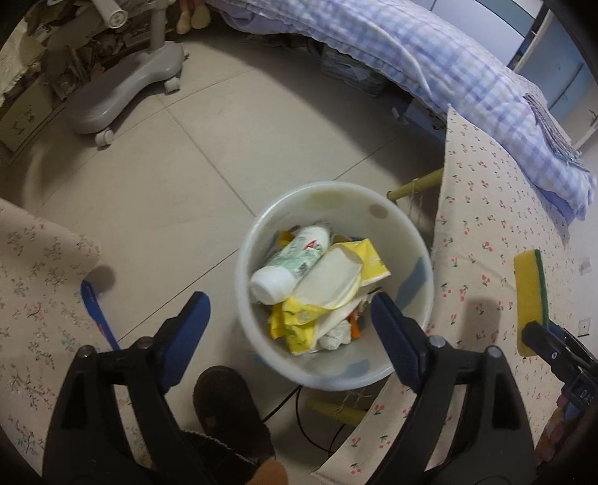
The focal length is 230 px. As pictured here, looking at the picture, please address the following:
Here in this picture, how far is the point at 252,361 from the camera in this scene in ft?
1.35

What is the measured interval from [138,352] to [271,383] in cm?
42.6

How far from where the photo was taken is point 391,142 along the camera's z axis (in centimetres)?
67.2

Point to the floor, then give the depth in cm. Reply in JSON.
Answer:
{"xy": [179, 175], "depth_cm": 53.6}

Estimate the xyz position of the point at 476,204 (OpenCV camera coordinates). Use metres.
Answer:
(0.243, -0.040, 0.226)

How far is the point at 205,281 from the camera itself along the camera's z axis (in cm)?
45.6

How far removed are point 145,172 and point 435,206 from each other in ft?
2.81

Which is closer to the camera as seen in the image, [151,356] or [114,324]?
[151,356]

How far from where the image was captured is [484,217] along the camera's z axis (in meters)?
0.22

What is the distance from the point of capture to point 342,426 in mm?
376

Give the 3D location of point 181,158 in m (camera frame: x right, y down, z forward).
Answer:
(-0.296, -0.208, 0.555)

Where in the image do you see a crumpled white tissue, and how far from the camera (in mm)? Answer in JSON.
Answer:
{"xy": [336, 336], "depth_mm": 240}

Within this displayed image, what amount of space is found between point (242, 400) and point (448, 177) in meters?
0.49

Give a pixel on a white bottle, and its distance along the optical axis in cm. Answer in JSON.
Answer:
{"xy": [290, 260], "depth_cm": 21.3}

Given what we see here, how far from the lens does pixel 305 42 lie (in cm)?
78.7

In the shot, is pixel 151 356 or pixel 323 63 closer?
pixel 151 356

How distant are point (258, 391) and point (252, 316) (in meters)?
0.35

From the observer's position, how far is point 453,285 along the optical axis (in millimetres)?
184

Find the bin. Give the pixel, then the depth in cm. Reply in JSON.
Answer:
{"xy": [336, 377], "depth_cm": 15.7}

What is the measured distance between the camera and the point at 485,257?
0.20 metres

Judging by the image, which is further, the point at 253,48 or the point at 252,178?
the point at 253,48
